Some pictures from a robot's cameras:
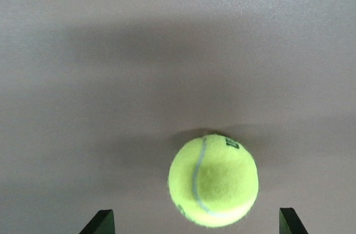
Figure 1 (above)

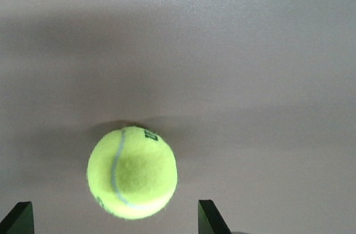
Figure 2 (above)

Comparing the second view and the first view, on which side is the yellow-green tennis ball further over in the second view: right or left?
left
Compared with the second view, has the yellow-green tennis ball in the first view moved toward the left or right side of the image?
right
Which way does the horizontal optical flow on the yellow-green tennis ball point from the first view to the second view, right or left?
left
